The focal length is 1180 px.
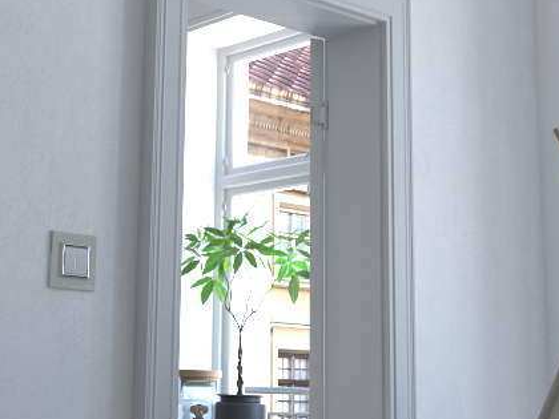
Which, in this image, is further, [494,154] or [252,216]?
[252,216]

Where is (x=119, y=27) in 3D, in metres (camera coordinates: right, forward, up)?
(-0.39, 2.84, 0.44)

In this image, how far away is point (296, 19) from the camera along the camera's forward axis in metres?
3.43

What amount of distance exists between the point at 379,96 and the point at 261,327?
218cm

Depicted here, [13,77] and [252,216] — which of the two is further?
[252,216]

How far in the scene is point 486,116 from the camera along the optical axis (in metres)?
3.84

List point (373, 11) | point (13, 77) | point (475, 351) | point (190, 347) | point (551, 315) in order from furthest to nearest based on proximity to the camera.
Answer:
point (190, 347) > point (551, 315) > point (475, 351) > point (373, 11) > point (13, 77)

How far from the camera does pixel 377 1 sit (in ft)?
11.3

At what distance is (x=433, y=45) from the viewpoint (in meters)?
3.69

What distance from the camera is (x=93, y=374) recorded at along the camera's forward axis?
8.82 ft

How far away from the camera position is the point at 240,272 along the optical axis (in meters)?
5.57

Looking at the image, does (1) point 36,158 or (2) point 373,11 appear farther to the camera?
(2) point 373,11

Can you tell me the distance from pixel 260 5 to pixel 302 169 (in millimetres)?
2006

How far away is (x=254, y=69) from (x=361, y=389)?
8.48 ft

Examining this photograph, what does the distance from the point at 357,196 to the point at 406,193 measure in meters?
0.14

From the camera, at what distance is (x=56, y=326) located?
103 inches

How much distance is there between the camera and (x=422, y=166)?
3588mm

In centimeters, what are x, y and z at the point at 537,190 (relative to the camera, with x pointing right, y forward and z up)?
(84, 399, 6)

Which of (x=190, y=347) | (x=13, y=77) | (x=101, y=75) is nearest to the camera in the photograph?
(x=13, y=77)

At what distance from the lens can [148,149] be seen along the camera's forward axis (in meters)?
2.82

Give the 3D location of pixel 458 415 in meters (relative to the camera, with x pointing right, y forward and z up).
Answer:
(0.52, 3.58, -0.61)

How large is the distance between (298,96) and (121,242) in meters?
2.74

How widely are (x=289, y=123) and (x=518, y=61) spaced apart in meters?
1.63
